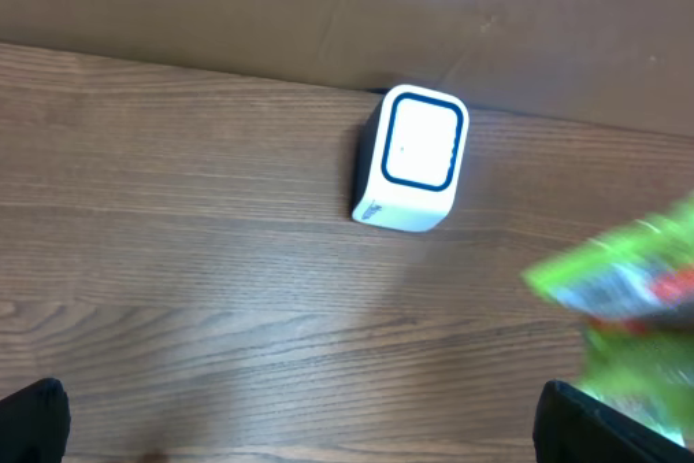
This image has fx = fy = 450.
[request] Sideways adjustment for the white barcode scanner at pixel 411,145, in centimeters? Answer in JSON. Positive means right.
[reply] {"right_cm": 10.8}
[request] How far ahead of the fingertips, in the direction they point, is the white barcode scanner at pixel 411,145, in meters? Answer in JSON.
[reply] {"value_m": 0.345}
